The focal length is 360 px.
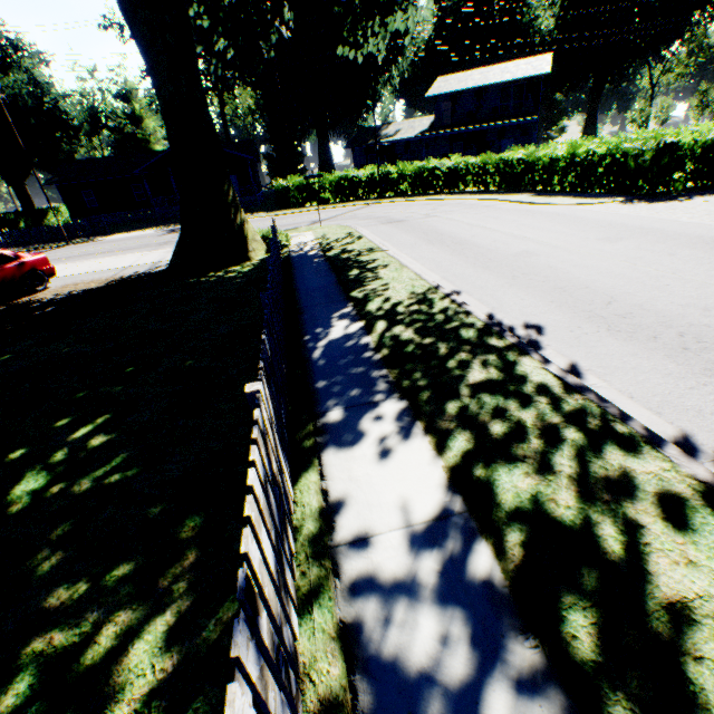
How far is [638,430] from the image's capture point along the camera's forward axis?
354 cm

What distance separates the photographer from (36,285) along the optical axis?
41.4 ft

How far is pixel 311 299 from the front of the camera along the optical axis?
8.30m

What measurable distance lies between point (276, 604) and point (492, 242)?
1190 centimetres

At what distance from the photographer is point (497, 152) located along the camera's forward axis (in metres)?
37.5

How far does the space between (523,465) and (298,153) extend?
72860mm

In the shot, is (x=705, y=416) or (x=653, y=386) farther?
(x=653, y=386)

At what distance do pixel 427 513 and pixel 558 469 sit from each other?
1.29m

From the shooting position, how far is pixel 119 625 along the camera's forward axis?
8.51 ft

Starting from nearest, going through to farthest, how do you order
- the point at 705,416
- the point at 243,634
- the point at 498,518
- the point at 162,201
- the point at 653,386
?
1. the point at 243,634
2. the point at 498,518
3. the point at 705,416
4. the point at 653,386
5. the point at 162,201

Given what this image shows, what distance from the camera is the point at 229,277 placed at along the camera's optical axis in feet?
37.9

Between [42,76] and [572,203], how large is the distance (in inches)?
2521

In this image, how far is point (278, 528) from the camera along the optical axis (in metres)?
2.38

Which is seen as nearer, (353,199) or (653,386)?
(653,386)

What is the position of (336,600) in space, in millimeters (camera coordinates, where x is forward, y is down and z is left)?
(2479, 1692, 143)

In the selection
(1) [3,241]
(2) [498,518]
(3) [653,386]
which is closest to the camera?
(2) [498,518]

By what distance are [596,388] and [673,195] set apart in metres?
16.8

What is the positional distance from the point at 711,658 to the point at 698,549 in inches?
29.2

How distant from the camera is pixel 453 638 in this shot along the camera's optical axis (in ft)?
7.25

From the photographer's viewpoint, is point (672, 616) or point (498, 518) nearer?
point (672, 616)

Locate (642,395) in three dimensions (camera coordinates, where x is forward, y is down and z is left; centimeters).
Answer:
(417, 45, -333)

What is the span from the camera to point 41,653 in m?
2.49

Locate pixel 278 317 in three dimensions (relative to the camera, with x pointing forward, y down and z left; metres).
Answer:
(5.90, -0.65, 1.30)
